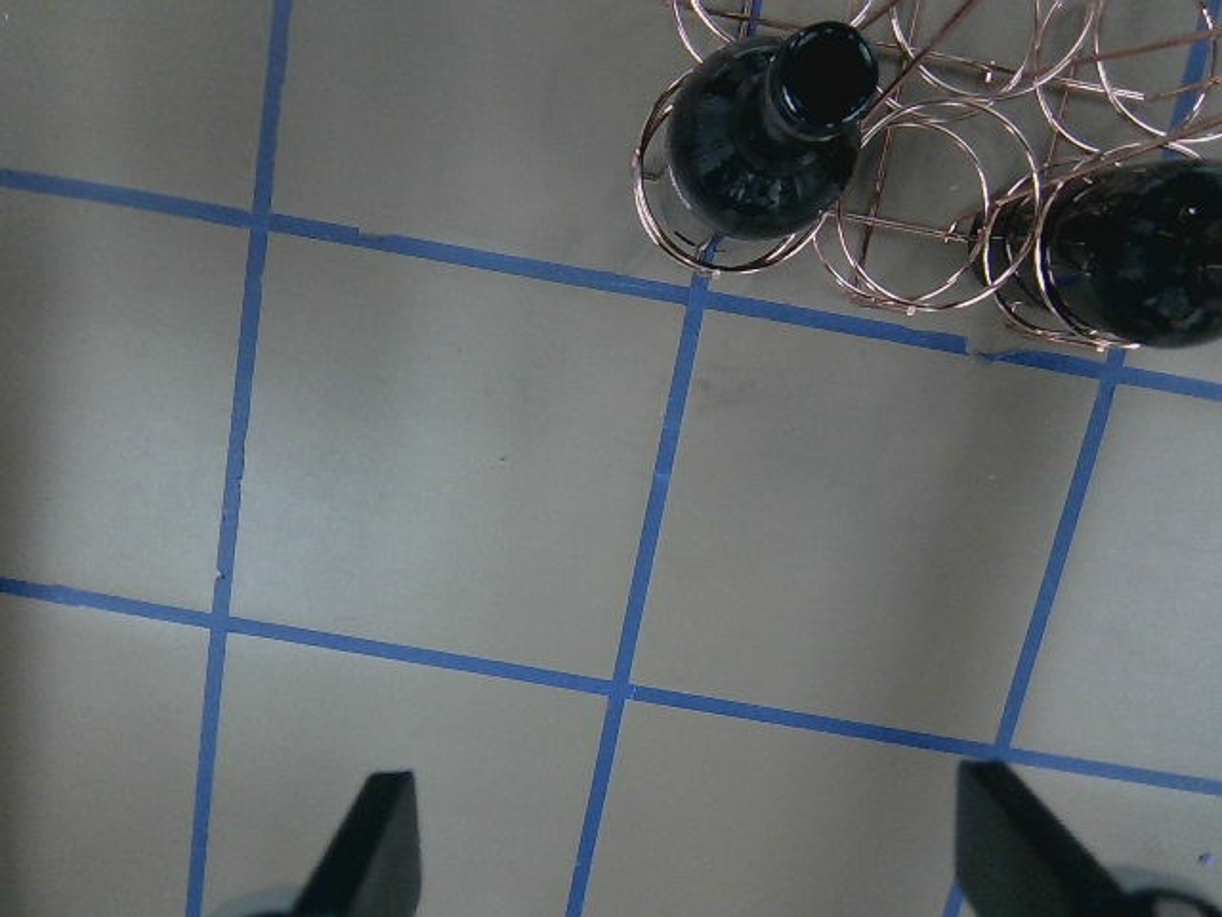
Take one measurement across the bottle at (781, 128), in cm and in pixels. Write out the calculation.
True span ≈ 6.8 cm
Opposite edges: (677, 98), (857, 150)
Span in pixels = √((857 − 677)² + (150 − 98)²) = 187 px
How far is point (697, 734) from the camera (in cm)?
54.0
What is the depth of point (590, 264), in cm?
48.4
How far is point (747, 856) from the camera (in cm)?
55.6
